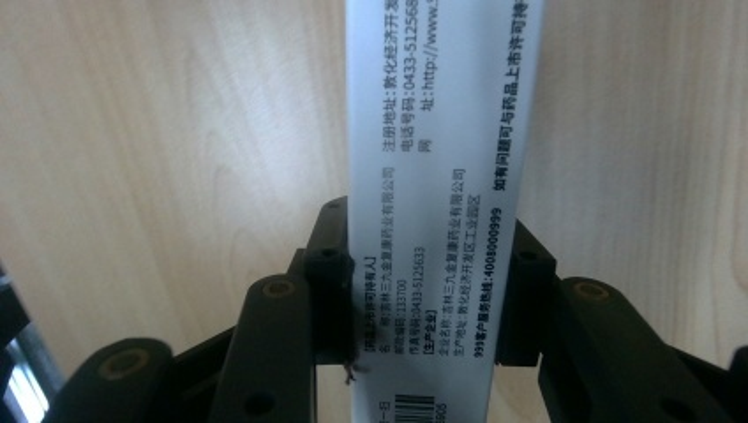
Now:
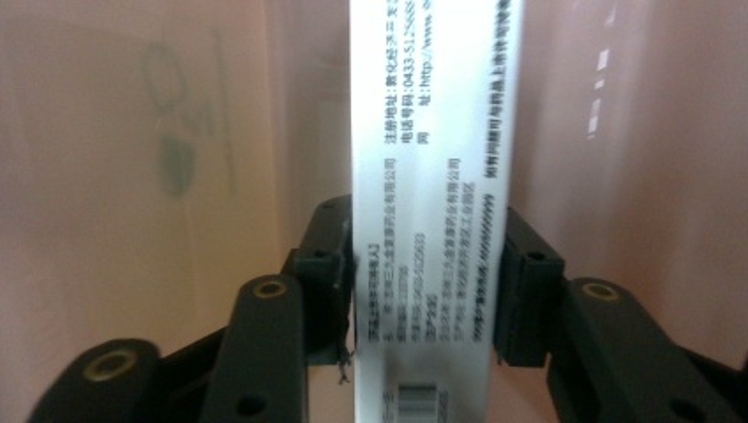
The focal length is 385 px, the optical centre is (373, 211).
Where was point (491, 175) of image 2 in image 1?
moved
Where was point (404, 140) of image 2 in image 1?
moved
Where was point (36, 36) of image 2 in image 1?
out of view
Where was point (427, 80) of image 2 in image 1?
moved
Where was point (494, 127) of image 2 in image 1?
moved
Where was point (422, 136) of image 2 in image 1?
moved
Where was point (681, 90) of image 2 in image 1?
out of view
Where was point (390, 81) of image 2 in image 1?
moved
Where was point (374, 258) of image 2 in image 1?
moved
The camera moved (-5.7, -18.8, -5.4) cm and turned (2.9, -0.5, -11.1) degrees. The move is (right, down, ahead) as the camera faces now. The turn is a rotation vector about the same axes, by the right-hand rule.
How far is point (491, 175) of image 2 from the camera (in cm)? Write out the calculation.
Same point in image 1: it moved, so can't triangulate
Depth by eye ≈ 7.3 cm
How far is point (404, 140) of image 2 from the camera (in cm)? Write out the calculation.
Same point in image 1: it moved, so can't triangulate
Depth by eye ≈ 7.3 cm
